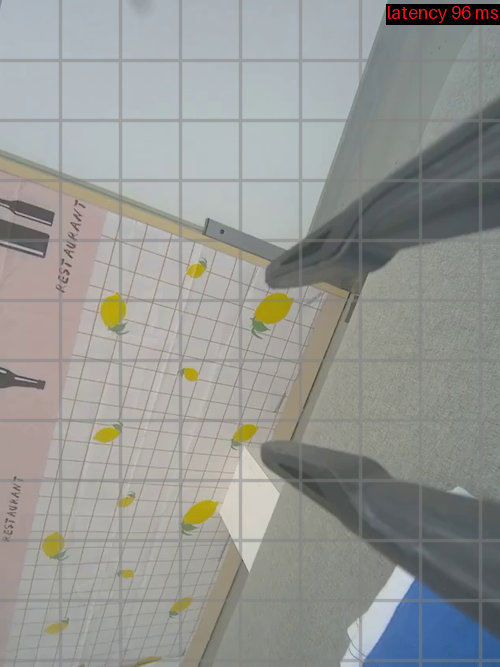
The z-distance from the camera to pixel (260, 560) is 0.49 meters.
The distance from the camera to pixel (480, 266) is 0.34 meters.
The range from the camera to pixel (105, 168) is 0.90 meters.
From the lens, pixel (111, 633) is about 1.00 meters away.
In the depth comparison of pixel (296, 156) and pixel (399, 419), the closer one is pixel (399, 419).
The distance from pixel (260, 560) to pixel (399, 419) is 0.29 meters.
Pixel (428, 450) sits 0.33 meters from the camera.
